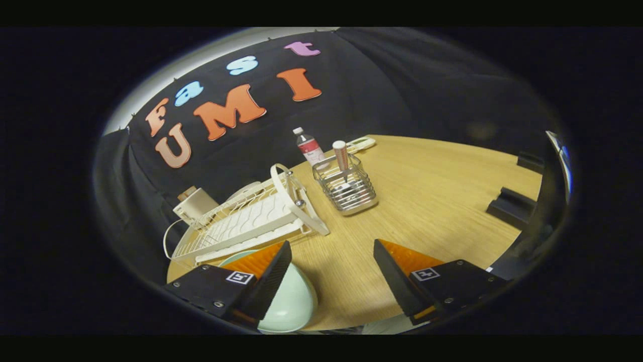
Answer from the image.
As far as I can tell, the point at 440,196 is 217 millimeters from the camera.
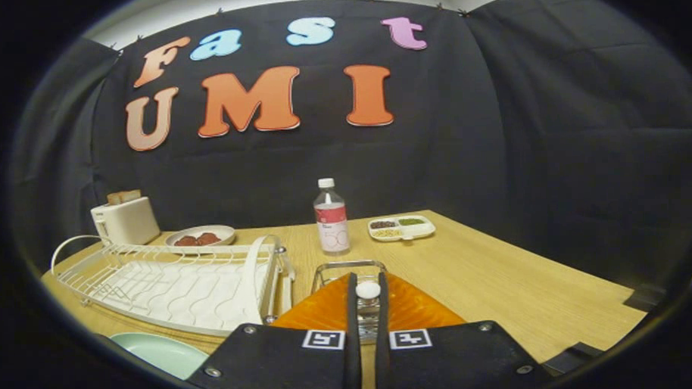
As far as I can tell, the dish rack at pixel 172,283 is 342 millimeters from the camera.
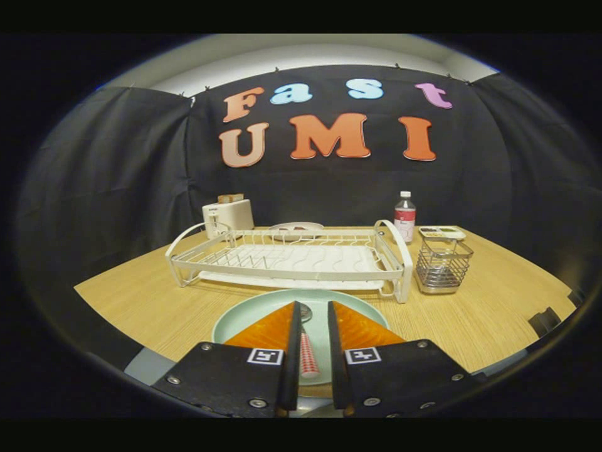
As far as I can tell, the point at 435,206 is 737 millimeters from the camera.
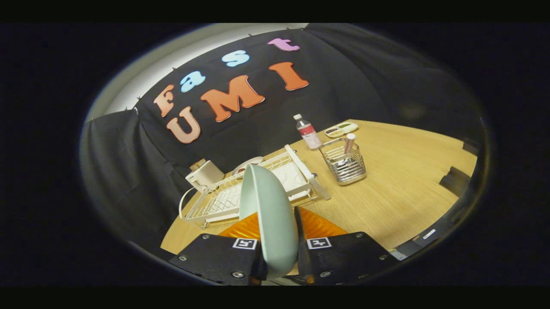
As far as I can tell, the point at 160,148 is 780 millimeters from the camera.
